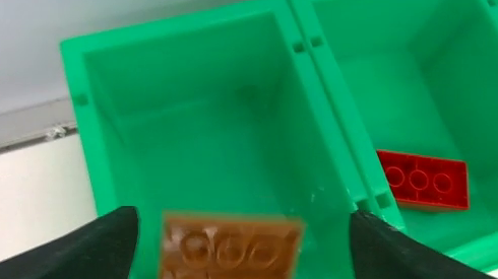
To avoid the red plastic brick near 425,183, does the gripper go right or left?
Left

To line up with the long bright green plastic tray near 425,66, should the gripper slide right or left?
Right

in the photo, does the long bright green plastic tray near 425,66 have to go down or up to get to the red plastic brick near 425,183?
Down

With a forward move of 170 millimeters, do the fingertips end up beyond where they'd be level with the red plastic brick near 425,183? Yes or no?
Yes

